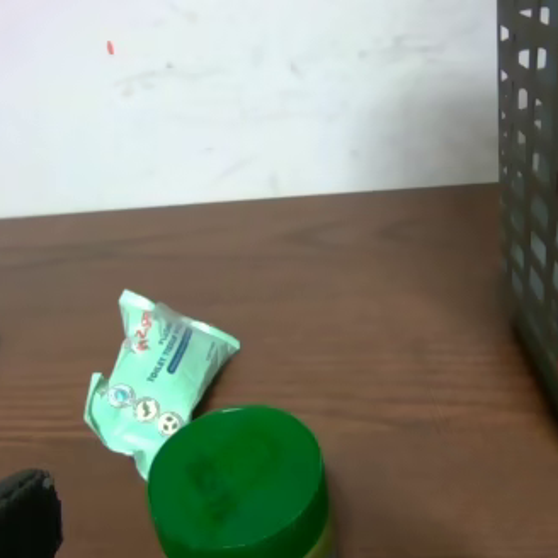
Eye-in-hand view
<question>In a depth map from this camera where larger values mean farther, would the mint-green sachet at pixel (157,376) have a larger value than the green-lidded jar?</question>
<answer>Yes</answer>
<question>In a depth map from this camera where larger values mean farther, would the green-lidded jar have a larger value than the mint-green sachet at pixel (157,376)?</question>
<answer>No</answer>
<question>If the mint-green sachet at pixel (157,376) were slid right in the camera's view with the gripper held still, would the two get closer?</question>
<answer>Yes</answer>
